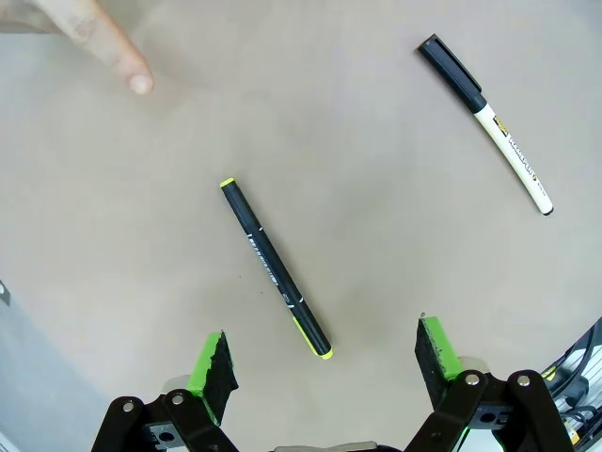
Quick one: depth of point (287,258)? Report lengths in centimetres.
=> 21.1 centimetres
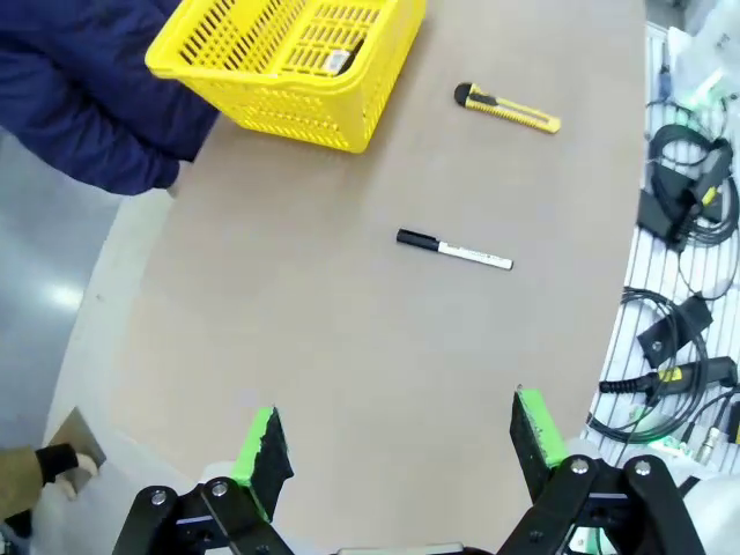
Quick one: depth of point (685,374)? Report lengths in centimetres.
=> 50.0 centimetres
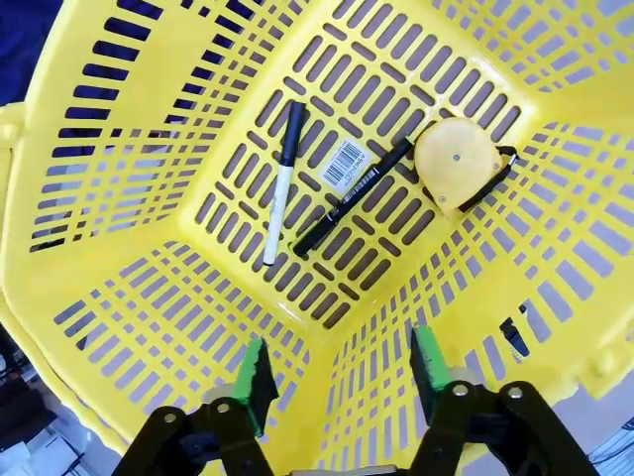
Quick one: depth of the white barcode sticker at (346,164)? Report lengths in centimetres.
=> 27.2 centimetres
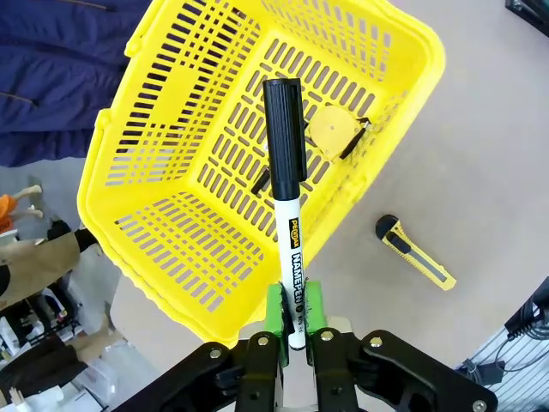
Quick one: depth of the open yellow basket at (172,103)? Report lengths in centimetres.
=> 34.7 centimetres
